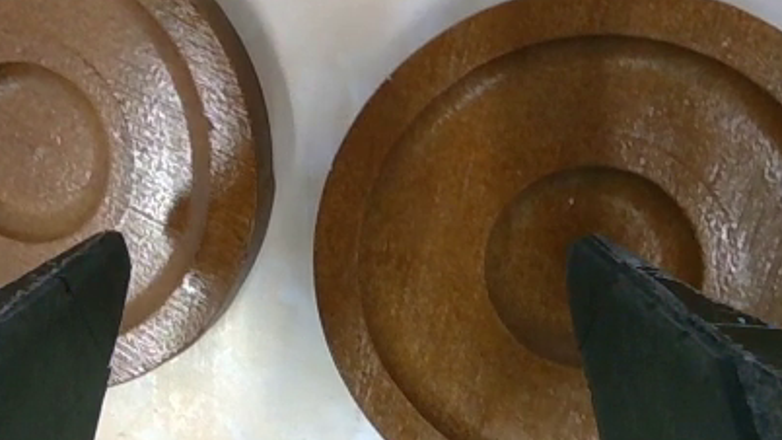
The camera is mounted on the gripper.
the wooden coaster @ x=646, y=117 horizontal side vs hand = Right.
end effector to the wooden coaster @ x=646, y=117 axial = 0.6 in.
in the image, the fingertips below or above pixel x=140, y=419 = Above.
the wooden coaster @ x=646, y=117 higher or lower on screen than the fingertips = Higher.
